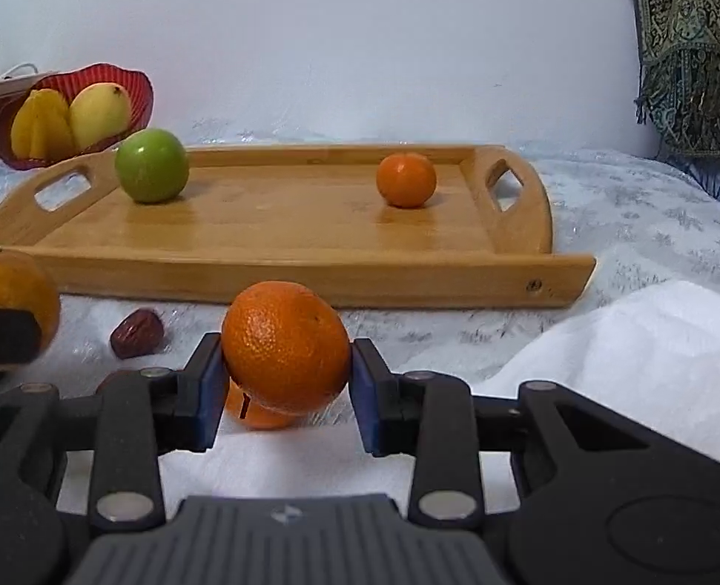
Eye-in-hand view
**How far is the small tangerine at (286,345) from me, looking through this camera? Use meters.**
Looks like 0.132m.

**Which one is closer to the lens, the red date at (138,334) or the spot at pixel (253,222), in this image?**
The red date at (138,334), I think.

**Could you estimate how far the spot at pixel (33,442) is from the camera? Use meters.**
Its depth is about 0.070m.

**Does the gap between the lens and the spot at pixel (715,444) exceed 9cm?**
yes

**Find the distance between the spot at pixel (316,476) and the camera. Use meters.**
Around 0.183m.

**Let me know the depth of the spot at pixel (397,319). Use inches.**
10.7in.

